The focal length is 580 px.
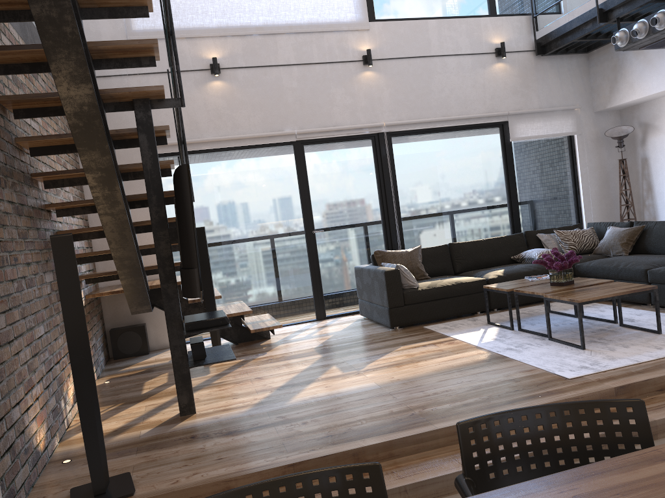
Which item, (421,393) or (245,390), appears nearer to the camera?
(421,393)

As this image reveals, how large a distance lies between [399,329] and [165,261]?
8.54ft

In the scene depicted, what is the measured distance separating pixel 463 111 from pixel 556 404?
591 centimetres

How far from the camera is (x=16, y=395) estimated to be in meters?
2.78

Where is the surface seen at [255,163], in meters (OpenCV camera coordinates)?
(-0.85, -1.05, 6.35)

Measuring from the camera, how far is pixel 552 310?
17.4 ft

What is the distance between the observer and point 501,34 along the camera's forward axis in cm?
700

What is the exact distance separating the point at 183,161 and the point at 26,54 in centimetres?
161

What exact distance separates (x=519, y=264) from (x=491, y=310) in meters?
0.83

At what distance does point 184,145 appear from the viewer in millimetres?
4417

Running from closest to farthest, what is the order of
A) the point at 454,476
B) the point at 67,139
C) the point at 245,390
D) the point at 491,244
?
1. the point at 454,476
2. the point at 67,139
3. the point at 245,390
4. the point at 491,244

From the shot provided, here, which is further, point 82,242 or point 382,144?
point 382,144

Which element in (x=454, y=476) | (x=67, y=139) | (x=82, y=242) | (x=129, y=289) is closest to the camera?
(x=454, y=476)

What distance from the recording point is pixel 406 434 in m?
2.88

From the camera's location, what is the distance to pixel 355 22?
651 cm

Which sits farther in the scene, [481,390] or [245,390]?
[245,390]

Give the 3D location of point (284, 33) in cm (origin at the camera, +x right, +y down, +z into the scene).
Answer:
(-53, -247, 632)

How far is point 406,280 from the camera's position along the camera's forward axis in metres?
5.55

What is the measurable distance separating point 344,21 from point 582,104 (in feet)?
10.6

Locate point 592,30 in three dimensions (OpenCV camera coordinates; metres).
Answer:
(2.83, -2.48, 6.27)

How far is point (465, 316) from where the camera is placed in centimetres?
568

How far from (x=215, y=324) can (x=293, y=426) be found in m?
0.82

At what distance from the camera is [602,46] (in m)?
7.05
